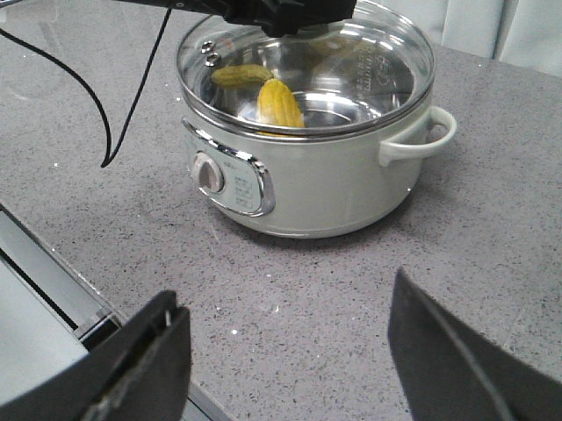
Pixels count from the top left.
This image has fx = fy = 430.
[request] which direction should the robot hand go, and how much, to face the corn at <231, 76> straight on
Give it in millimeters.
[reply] 58 millimetres to the left, then 31 millimetres up
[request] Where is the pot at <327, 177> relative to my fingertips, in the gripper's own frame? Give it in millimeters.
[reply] 36 millimetres to the right, then 36 millimetres down, then 242 millimetres forward
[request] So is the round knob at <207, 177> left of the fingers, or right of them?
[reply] Left
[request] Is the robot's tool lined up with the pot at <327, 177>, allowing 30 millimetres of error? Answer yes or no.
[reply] No
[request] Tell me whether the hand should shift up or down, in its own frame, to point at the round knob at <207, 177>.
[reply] Down
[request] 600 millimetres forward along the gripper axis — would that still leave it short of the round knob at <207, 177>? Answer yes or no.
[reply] No
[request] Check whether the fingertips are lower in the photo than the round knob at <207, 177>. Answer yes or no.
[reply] Yes
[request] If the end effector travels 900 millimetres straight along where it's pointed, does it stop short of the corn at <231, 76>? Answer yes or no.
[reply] No
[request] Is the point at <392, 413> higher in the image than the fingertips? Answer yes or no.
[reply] No
